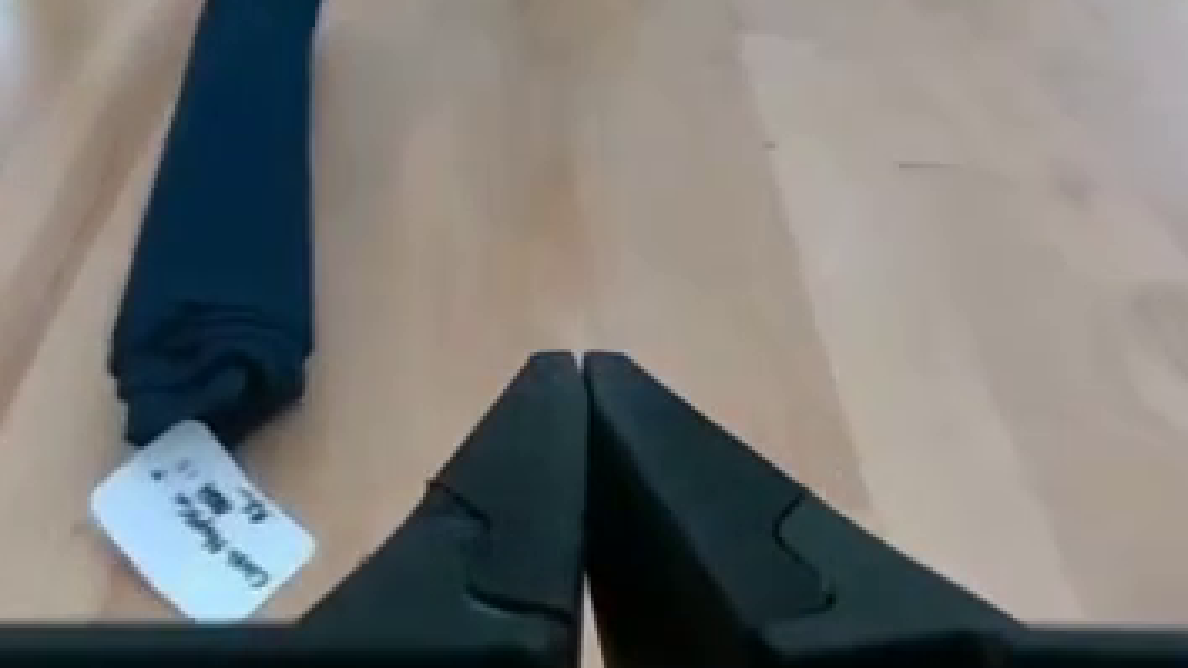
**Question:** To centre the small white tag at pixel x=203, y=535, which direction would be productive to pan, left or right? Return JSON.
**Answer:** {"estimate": "left"}

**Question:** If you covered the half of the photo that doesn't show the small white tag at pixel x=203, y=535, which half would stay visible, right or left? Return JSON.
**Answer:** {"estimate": "left"}

